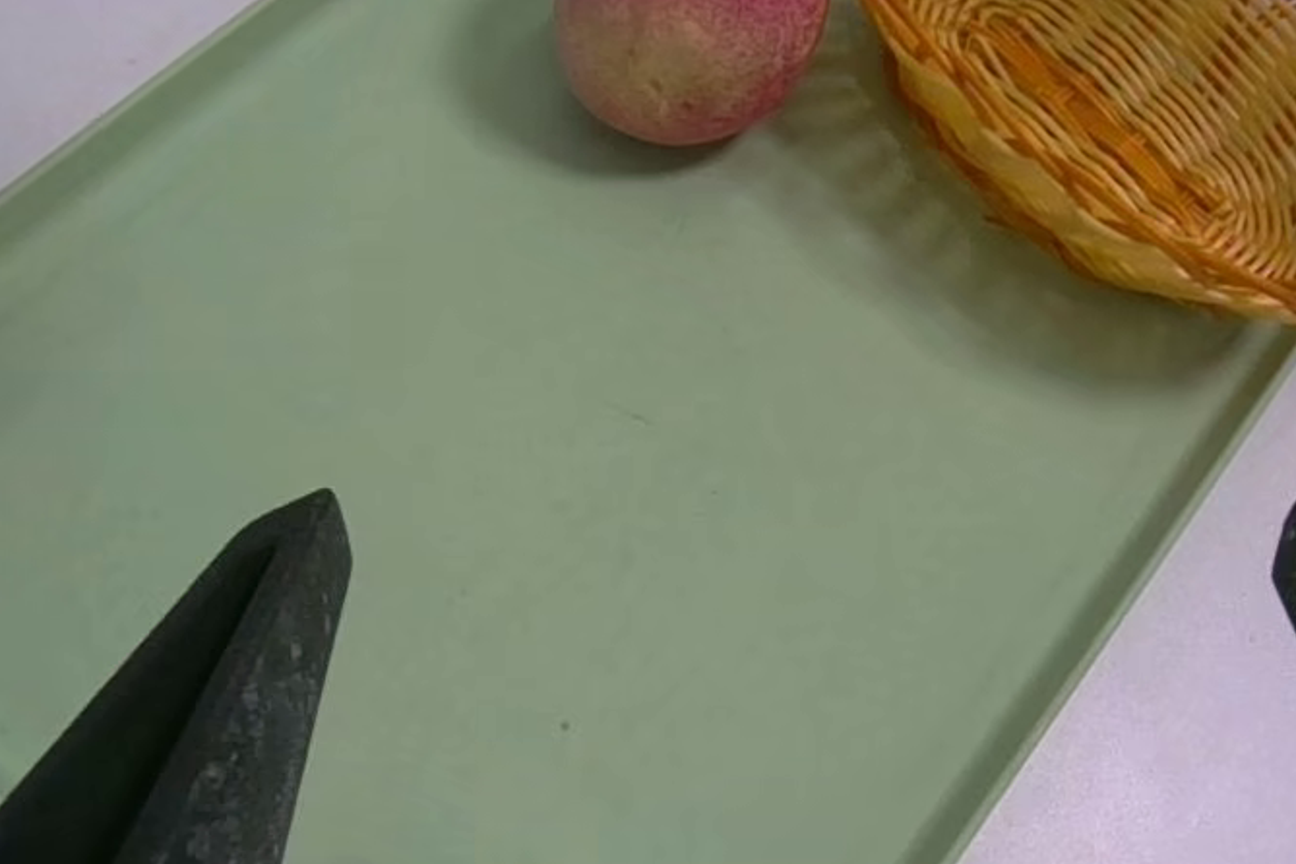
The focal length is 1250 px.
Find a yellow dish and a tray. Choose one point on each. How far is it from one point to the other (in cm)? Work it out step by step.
Yellow dish: pixel (1151, 88), depth ≈ 35.3 cm
Tray: pixel (566, 648), depth ≈ 28.9 cm
Offset in the image plane ≈ 22.2 cm
Depth offset = 35.3 − 28.9 = 6.4 cm
Distance = √(offset in the image plane² + depth offset²) = √(22.2² + 6.4²) = 23.1 cm
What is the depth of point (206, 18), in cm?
33.0
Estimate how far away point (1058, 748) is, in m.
0.303
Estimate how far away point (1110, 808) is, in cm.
30.0
